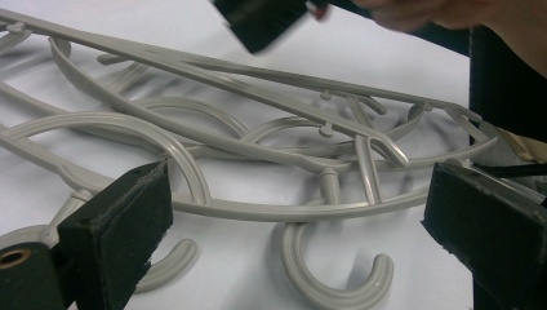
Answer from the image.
Depth estimate for the surface at (485, 200), please. No need to be exact.
Answer: 7 cm.
How much is the distance from the surface at (360, 215) to the surface at (485, 200)? No need to be exact.
Answer: 11 cm.
How far from the surface at (358, 200) is the surface at (164, 32)? No need to be exact.
Answer: 28 cm.
how far away is the surface at (164, 32) from the camera in this shot
No need to be exact.
Answer: 32 cm.
Is the surface at (358, 200) less than 9 cm out from the lens? Reply YES or NO.
Answer: NO.
Does the surface at (235, 168) appear deeper in the image than the surface at (360, 215)? Reply YES or NO.
Answer: YES.
Please estimate how far the surface at (235, 168) lies from the surface at (534, 167). No need to be exact.
Answer: 137 cm.
How far is the surface at (534, 167) from where the picture was taken? No need to be exact.
Answer: 108 cm.
